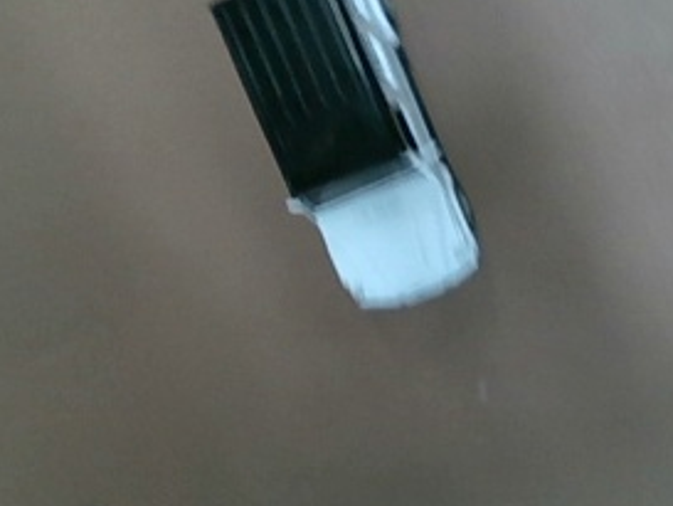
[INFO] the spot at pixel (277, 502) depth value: 0.399 metres
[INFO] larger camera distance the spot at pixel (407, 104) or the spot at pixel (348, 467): The spot at pixel (348, 467)
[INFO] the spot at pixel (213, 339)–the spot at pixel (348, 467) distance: 0.074 metres
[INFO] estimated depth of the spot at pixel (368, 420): 0.382 metres
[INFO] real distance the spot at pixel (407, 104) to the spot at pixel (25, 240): 0.180 metres
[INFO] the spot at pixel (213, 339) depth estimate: 0.389 metres
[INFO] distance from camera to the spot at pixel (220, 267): 0.381 metres
